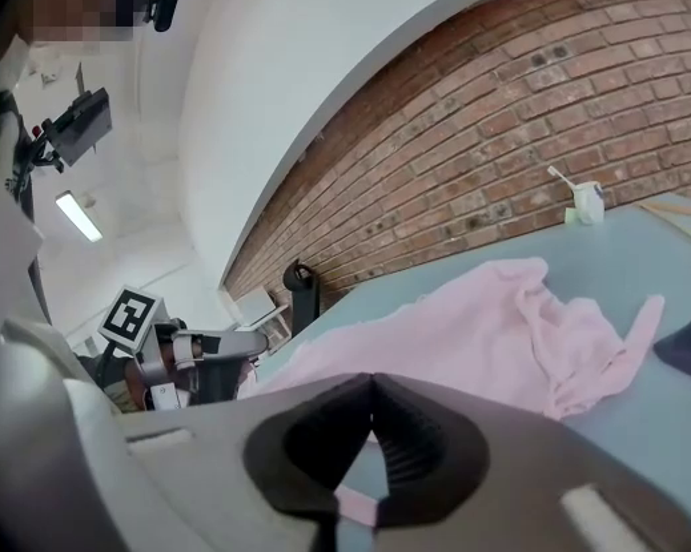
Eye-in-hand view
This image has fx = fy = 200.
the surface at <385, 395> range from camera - 0.088 m
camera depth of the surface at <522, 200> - 0.413 m
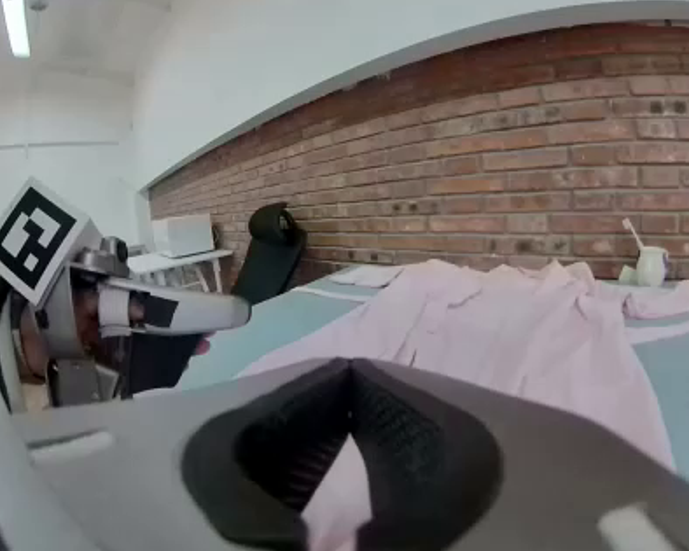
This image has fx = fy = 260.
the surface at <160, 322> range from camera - 0.158 m
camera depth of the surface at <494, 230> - 0.684 m
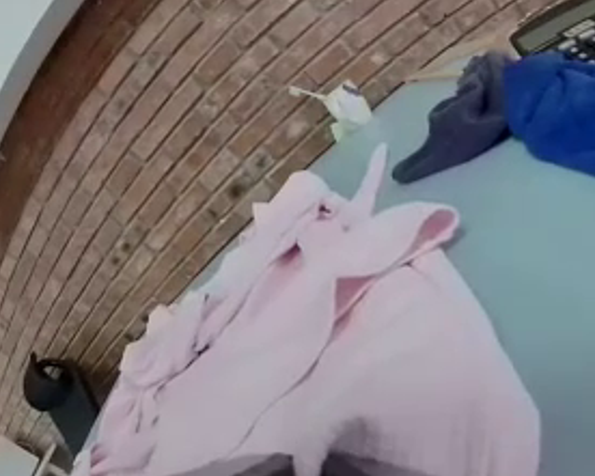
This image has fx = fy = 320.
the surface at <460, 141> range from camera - 0.251 m
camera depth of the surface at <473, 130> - 0.238 m
